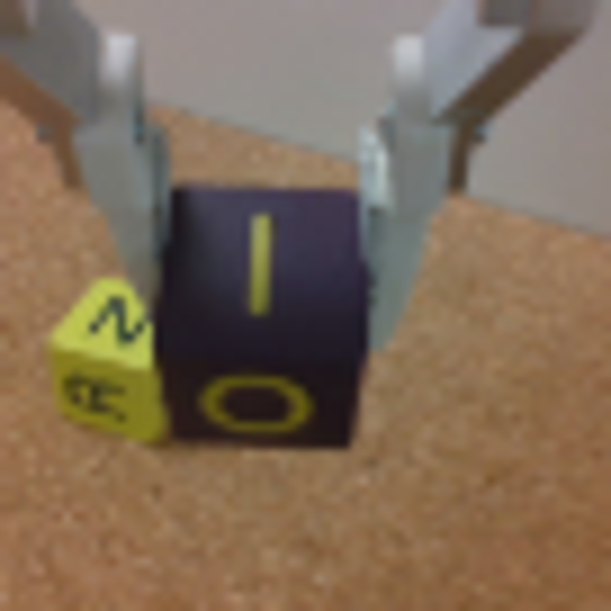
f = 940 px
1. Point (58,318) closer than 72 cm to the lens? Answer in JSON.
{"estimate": true}
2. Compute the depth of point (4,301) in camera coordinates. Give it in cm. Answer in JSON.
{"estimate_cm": 35}
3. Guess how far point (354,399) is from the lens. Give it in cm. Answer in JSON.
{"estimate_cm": 20}
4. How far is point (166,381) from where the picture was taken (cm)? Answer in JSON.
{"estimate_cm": 19}
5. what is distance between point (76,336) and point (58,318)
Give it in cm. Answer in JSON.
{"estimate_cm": 6}
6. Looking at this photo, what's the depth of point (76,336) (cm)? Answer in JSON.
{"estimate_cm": 28}
